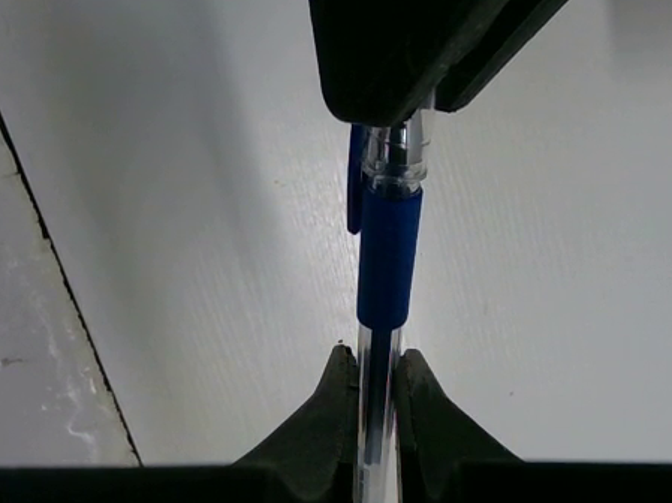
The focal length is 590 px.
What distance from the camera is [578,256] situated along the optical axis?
37.5 cm

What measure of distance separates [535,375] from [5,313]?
0.323 meters

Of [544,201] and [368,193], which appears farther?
[544,201]

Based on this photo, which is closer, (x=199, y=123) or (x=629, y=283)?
(x=199, y=123)

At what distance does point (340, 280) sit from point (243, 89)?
12.2 cm

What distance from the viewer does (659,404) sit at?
15.92 inches

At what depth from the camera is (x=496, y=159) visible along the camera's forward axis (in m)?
0.356

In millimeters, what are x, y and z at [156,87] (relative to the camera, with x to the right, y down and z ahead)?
(-95, -87, 326)

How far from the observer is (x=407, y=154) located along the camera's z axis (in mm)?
98

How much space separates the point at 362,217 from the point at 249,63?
248 millimetres

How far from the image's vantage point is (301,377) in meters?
0.367

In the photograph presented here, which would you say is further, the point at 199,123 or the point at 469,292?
the point at 469,292

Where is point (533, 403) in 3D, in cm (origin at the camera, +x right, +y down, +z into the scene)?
(13.6, 10.5, 39.1)

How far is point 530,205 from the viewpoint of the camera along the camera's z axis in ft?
1.194

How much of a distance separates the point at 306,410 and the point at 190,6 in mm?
279

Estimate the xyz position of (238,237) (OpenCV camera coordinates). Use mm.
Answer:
(-55, -8, 346)

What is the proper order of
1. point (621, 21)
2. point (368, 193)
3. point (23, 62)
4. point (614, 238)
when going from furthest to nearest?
point (614, 238) > point (621, 21) > point (23, 62) > point (368, 193)

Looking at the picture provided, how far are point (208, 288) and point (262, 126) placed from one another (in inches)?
3.85

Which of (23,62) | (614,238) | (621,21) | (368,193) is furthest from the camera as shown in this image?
(614,238)

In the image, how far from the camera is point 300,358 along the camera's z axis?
36.5 centimetres

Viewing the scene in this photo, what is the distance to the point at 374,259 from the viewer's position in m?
0.109

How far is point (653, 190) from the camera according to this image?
0.372 metres

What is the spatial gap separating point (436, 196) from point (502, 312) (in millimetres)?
89
